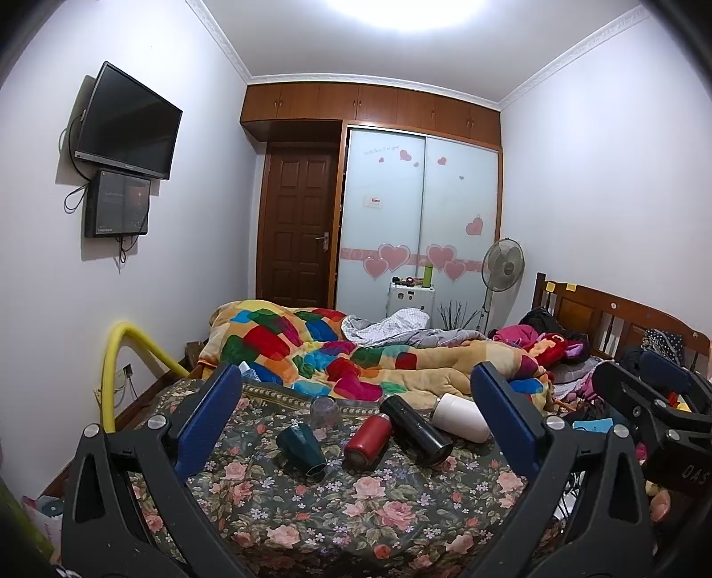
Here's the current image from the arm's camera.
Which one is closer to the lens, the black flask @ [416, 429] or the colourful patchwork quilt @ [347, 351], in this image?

The black flask.

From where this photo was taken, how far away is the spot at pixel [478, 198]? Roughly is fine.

Around 231cm.

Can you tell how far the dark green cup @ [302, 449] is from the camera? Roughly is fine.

Around 41cm.

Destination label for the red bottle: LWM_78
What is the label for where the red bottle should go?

The red bottle should go to LWM_78.

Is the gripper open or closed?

The gripper is open.

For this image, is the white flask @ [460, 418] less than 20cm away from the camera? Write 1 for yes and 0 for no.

0

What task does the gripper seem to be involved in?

It seems to be about to pick up or arrange the items lying on the floral cloth.

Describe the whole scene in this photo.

This is a bedroom with white walls, a wooden door and a sliding wardrobe decorated with pink hearts. Several cups and bottles lie on a floral cloth in front, with a rumpled multicoloured quilt behind them. A screen hangs on the left wall, and a fan stands near a wooden headboard and a pile of clothes on the right.

